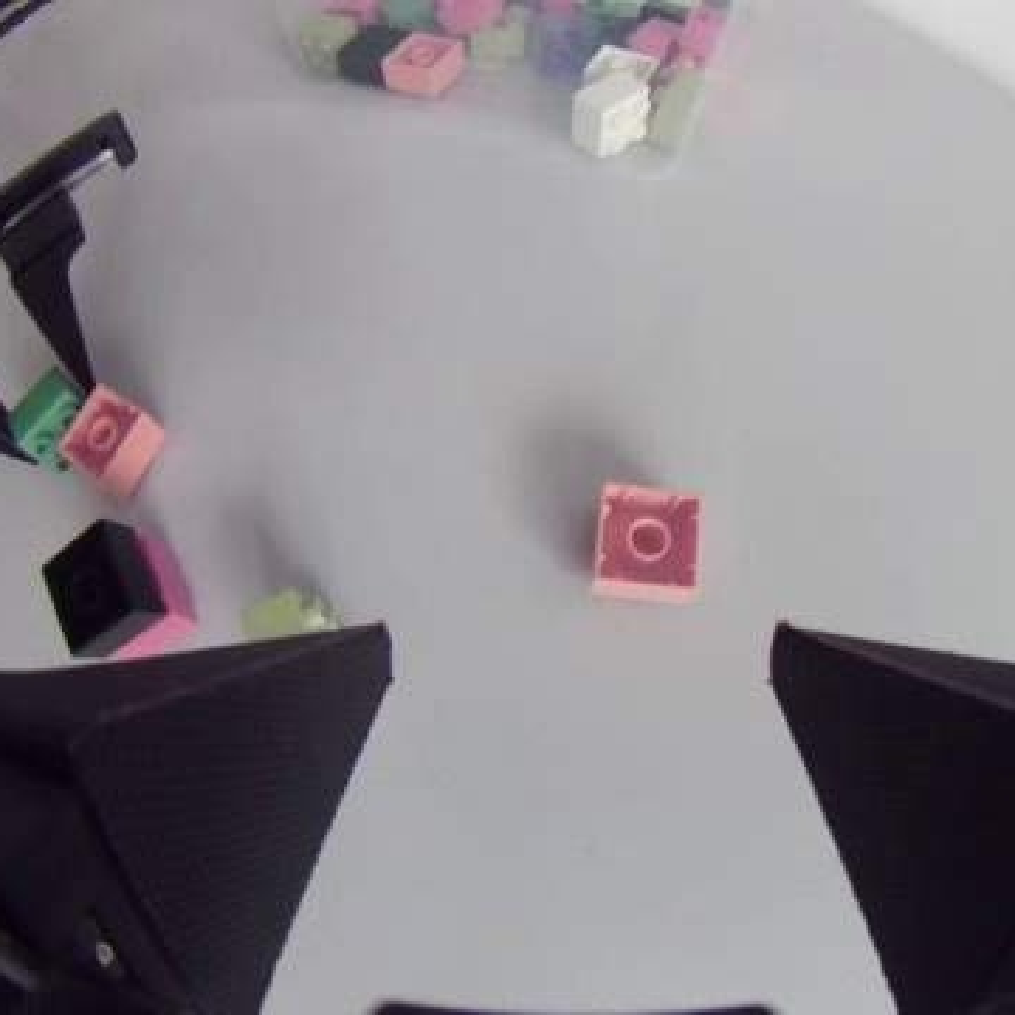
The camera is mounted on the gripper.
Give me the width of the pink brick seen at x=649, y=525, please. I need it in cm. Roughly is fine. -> About 3cm
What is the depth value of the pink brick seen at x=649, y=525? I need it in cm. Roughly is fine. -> About 20cm
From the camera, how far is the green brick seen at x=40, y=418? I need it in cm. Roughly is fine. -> About 18cm
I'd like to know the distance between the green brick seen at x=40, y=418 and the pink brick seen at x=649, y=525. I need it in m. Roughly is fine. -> About 0.23m
